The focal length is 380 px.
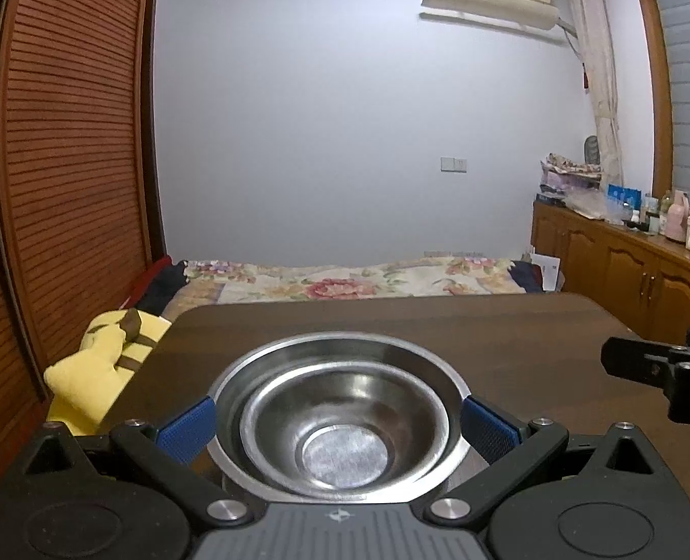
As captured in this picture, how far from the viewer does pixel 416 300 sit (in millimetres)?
591

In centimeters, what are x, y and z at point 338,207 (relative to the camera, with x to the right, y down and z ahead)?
(-4.0, -46.1, 236.5)

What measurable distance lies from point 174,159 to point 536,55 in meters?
2.55

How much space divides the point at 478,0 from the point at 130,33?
1964 mm

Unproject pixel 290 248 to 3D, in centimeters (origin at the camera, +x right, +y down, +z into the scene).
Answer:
(-35.4, -20.7, 244.1)

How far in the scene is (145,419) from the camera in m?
0.32

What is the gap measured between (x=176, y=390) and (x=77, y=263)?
2.583ft

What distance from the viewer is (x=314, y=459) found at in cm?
24.2

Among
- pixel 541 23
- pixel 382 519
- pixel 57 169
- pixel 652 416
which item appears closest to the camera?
pixel 382 519

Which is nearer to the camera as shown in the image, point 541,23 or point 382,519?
point 382,519

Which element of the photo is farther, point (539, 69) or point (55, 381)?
point (539, 69)

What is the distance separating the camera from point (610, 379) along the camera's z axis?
35.6 centimetres

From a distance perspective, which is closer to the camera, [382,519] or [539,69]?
[382,519]

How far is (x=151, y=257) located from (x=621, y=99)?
2.74 m

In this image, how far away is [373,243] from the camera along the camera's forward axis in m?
2.45

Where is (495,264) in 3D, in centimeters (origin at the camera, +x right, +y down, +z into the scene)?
(67.8, -7.9, 161.5)

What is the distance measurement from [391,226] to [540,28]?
1.83 meters

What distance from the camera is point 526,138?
87.49 inches

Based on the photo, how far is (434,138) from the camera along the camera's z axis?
2233 millimetres

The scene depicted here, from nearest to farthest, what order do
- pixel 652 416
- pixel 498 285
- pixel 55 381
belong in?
1. pixel 652 416
2. pixel 55 381
3. pixel 498 285

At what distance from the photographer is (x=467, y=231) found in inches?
95.90

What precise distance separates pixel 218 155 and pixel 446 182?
1466 millimetres

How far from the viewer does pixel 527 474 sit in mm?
67
